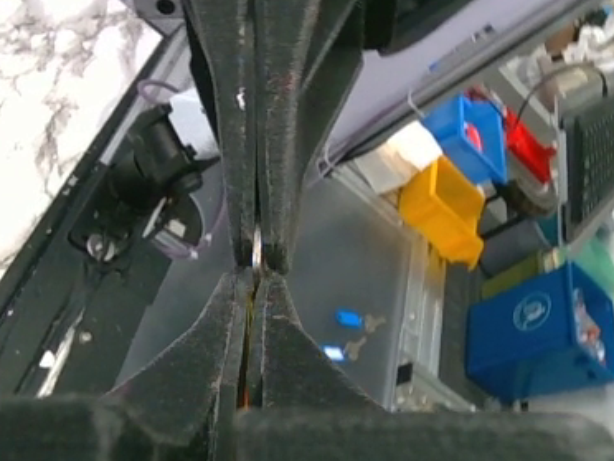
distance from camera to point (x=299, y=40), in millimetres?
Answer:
137 mm
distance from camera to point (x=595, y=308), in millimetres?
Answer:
2525 mm
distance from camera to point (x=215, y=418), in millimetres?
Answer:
72 mm
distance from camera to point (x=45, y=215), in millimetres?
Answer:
647 mm
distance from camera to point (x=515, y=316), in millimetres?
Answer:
2505 mm
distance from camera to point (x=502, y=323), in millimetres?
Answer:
2538 mm
